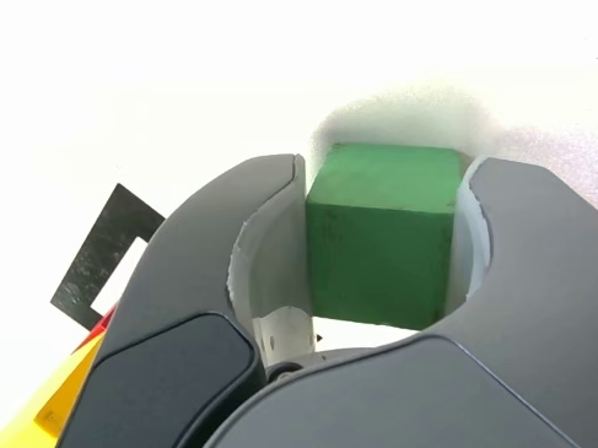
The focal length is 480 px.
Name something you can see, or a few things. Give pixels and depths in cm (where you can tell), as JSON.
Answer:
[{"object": "green cube", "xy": [383, 232], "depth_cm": 11.4}, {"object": "yellow cube", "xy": [39, 415], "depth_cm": 14.7}, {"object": "red cube", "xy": [101, 329]}]

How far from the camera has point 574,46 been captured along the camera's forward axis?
0.408 feet

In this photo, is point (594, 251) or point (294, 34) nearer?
point (594, 251)

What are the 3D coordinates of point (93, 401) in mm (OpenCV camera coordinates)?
(-27, 24, 65)

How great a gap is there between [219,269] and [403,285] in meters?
0.05

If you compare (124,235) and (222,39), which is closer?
(222,39)

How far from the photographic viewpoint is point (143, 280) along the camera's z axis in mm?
81

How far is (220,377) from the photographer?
0.215 ft

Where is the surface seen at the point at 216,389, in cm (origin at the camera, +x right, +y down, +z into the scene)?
(-1.1, 2.2, 6.4)

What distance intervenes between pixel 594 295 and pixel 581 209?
0.83 inches

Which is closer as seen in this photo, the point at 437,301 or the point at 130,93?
the point at 437,301

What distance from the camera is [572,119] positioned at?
134 mm

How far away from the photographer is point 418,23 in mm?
132

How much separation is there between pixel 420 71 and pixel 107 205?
5.39 inches

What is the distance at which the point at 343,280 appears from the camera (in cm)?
12.2

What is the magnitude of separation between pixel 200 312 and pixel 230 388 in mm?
14

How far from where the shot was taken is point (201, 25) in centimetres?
14.9

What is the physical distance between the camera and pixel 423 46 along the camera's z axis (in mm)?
135
